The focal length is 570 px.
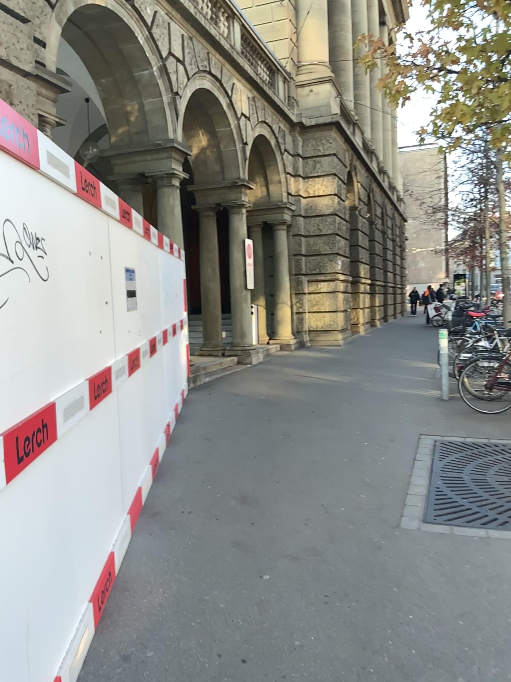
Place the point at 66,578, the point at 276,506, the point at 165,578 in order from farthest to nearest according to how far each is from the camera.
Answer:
the point at 276,506
the point at 165,578
the point at 66,578

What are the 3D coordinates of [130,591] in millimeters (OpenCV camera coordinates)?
(-629, 1308, 2883)

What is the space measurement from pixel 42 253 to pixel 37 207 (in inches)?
6.2

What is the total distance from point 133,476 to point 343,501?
1.50m

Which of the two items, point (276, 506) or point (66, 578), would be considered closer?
point (66, 578)

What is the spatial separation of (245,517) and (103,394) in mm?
1435

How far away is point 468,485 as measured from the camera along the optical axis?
4.34m

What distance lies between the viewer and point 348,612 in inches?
105

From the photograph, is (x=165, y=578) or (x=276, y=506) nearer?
(x=165, y=578)

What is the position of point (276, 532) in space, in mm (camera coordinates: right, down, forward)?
(140, 1245, 3553)

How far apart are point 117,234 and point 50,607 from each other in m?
2.16

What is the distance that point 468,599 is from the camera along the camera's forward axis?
2.76 meters

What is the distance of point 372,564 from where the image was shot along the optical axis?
3135 mm

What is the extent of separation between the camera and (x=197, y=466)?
4.84m

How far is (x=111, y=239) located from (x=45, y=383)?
1.49 meters

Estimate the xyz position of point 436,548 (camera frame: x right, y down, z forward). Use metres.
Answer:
(1.06, 1.25, 3.31)

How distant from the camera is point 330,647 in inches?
95.4

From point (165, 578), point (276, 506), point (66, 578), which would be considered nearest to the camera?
point (66, 578)

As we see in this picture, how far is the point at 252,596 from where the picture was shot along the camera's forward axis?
2828 millimetres

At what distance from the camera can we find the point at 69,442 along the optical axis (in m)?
2.27

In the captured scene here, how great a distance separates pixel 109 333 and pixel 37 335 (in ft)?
3.92

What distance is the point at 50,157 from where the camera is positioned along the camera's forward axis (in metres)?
2.13
